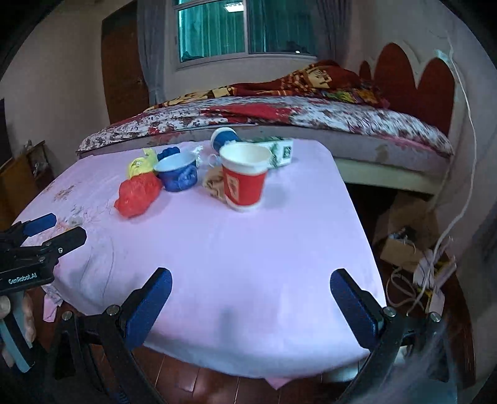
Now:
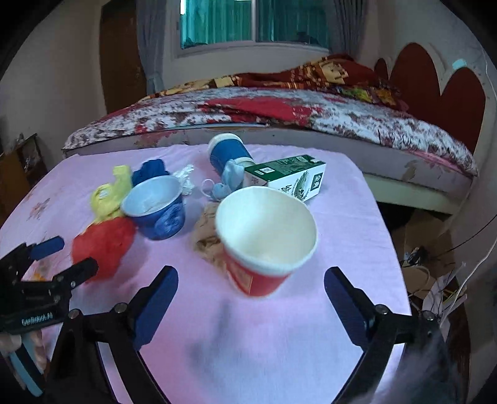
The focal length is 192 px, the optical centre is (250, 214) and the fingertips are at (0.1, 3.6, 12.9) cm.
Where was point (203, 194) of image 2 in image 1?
[209, 165]
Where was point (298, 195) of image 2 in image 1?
[272, 159]
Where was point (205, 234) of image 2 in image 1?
[212, 175]
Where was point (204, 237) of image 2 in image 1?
[211, 178]
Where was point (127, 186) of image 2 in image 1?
[155, 160]
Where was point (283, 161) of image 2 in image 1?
[262, 139]
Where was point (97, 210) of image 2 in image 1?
[133, 174]
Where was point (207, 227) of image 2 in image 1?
[213, 172]
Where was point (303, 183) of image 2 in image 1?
[275, 151]
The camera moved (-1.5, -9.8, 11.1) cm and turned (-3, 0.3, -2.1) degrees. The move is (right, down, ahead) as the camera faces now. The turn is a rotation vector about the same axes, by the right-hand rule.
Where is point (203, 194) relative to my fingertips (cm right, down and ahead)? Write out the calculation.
In image 1: (209, 165)
Lens distortion: small
With the camera's turn undone = (209, 165) rotated by (3, -0.3, 2.1) degrees = (209, 153)
Disparity in y = 153 − 194 = -41 px
Pixels from centre = 153 − 214 = -61 px
Depth = (focal length × move down − pixels from centre × move ahead) ÷ disparity = (192 × (-9.8) − (-61) × 11.1) ÷ (-41) = (-1881.6 − (-677.1)) ÷ (-41) = -1204.5 ÷ (-41) = 29.4 cm
Right of the camera = (x − centre x) × depth ÷ focal length = (203 − 250) × 29.4 ÷ 192 = -7.2 cm
Down from the camera = (y − centre y) × depth ÷ focal length = (194 − 214) × 29.4 ÷ 192 = -3.1 cm
From the fingertips = (right, down, depth) − fingertips = (-7.2, -3.1, 29.4) − (0.1, 3.6, 12.9) = (-7.3, -6.7, 16.5) cm
Would the fingertips close on that exact spot? no
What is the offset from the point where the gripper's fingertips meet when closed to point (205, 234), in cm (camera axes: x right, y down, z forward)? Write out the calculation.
In image 1: (212, 175)
Lens distortion: small
With the camera's turn undone = (212, 175) rotated by (3, -0.3, 2.1) degrees = (212, 163)
Disparity in y = 163 − 234 = -71 px
Pixels from centre = 163 − 214 = -51 px
Depth = (focal length × move down − pixels from centre × move ahead) ÷ disparity = (192 × (-9.8) − (-51) × 11.1) ÷ (-71) = (-1881.6 − (-566.1)) ÷ (-71) = -1315.5 ÷ (-71) = 18.5 cm
Right of the camera = (x − centre x) × depth ÷ focal length = (205 − 250) × 18.5 ÷ 192 = -4.3 cm
Down from the camera = (y − centre y) × depth ÷ focal length = (234 − 214) × 18.5 ÷ 192 = 1.9 cm
From the fingertips = (right, down, depth) − fingertips = (-4.3, 1.9, 18.5) − (0.1, 3.6, 12.9) = (-4.4, -1.7, 5.6) cm
Would the fingertips close on that exact spot? no
